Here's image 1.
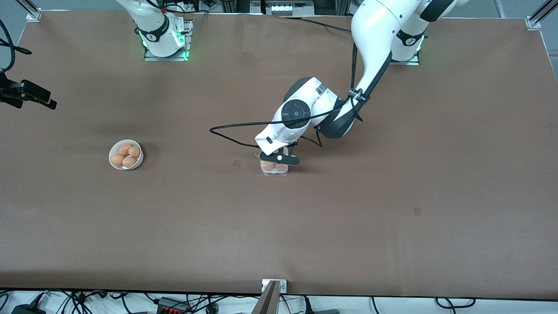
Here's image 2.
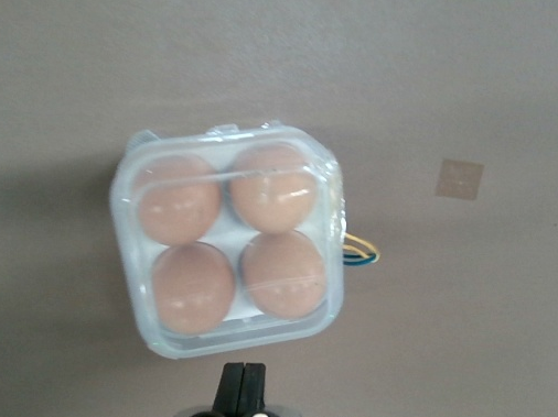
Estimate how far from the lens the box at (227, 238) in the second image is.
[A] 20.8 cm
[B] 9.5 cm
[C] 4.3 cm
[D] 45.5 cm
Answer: A
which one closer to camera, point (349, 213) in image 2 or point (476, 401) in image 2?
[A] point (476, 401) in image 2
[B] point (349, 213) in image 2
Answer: B
